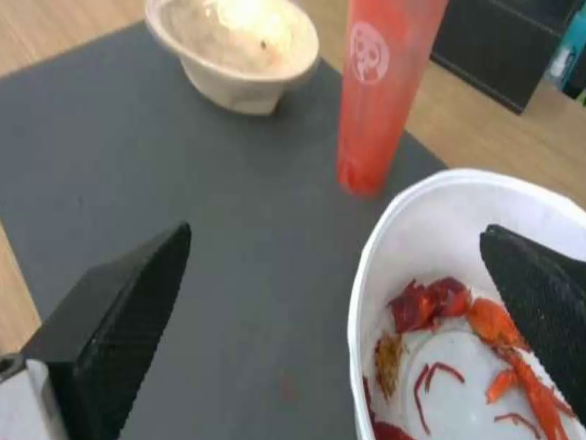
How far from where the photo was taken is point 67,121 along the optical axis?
0.407 m

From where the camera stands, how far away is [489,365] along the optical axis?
0.932ft

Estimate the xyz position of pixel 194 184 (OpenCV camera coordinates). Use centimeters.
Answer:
(-10.4, -2.8, 37.1)

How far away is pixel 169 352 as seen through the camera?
0.280 m

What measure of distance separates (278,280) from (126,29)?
382 millimetres

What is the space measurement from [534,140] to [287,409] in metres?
0.420

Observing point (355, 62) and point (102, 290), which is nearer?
point (102, 290)

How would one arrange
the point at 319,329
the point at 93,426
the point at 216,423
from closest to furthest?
the point at 93,426, the point at 216,423, the point at 319,329

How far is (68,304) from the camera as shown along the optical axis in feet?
0.267

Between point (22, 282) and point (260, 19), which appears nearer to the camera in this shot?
point (22, 282)

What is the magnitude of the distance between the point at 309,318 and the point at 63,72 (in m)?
0.394

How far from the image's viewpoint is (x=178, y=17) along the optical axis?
1.437 feet

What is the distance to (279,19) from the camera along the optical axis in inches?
17.43

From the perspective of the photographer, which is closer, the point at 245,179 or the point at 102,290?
the point at 102,290

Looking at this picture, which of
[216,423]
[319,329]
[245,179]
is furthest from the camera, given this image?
[245,179]

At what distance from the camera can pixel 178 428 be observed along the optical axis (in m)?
0.253

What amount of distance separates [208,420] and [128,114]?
291 mm

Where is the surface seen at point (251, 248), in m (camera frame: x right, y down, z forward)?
(-0.039, 0.020, 0.335)

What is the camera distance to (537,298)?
92 millimetres

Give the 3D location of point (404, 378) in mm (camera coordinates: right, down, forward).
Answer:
(90, 96, 275)

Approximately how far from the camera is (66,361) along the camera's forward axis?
2.65 inches

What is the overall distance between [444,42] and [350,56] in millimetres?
284

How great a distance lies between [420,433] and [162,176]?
0.306 m
